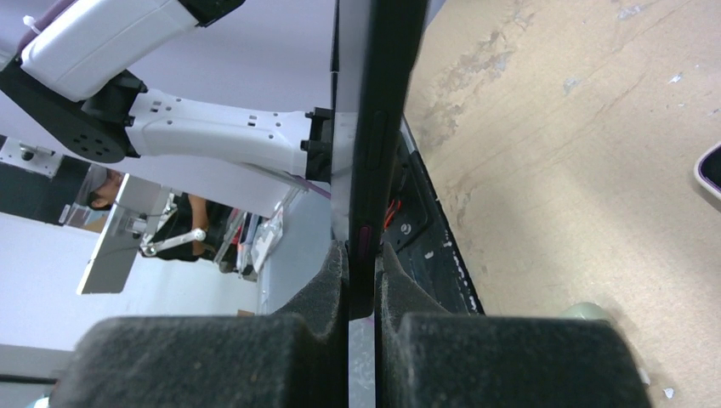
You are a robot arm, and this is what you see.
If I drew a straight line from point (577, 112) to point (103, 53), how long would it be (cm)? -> 41.6 centimetres.
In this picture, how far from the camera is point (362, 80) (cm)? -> 8.7 centimetres.
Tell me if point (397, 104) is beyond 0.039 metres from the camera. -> Yes.
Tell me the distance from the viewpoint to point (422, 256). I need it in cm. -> 43.3 centimetres.
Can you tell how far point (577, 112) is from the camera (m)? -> 0.321 metres.
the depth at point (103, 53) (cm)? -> 31.6 centimetres.
